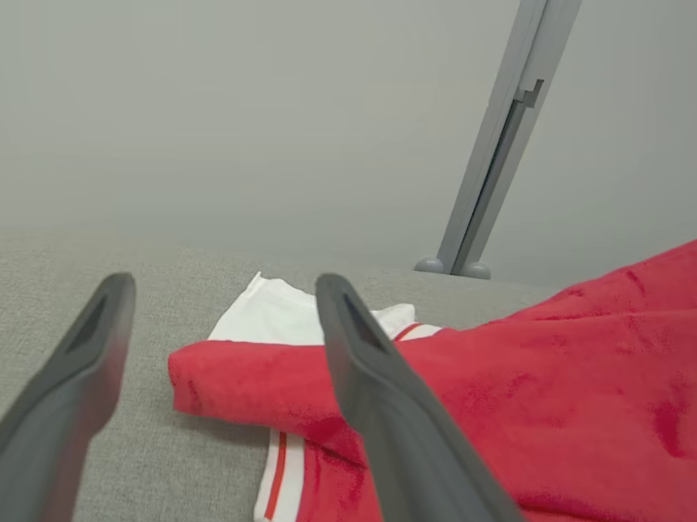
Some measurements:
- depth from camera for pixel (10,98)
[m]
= 0.578
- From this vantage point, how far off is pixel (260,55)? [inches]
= 23.4
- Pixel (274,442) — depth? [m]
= 0.224
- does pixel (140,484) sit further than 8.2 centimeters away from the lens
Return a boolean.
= True
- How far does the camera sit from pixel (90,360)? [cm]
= 7.1
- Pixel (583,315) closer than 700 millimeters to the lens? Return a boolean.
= True
